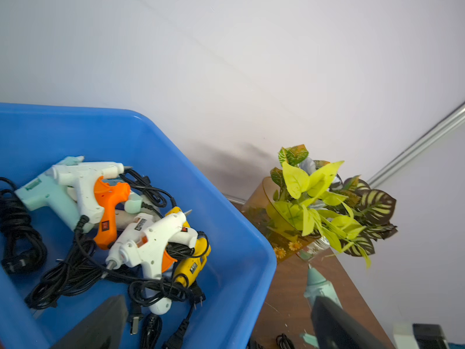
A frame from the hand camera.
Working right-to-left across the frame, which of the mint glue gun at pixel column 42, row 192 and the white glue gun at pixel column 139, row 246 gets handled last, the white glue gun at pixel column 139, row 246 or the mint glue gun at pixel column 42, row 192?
The mint glue gun
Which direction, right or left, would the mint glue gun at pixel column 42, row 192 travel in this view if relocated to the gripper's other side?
Right
